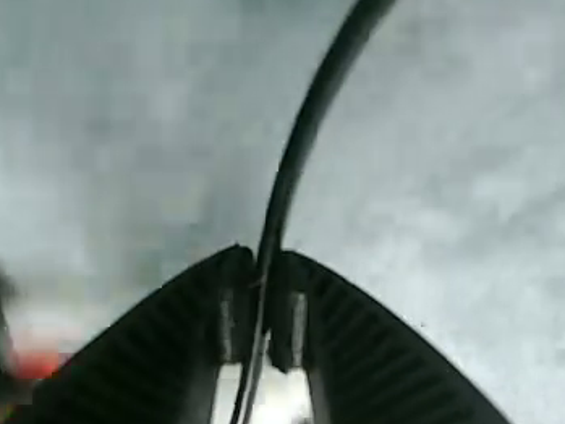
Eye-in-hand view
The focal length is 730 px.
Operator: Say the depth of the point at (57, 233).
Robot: 21.5 centimeters.
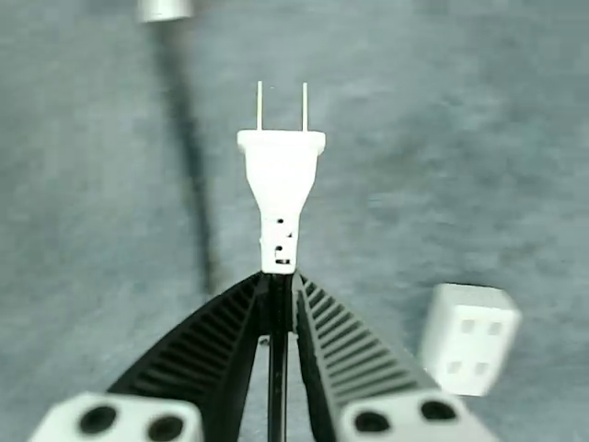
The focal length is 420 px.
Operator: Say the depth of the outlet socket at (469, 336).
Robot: 18.5 centimeters.
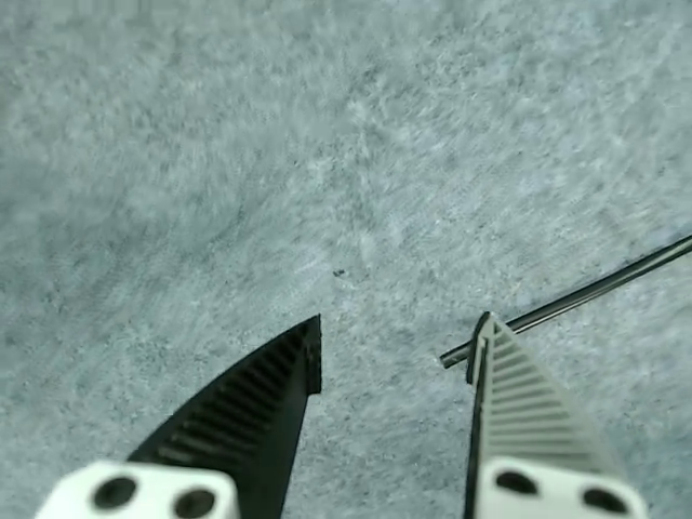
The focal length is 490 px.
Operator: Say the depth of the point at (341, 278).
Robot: 18.5 centimeters.
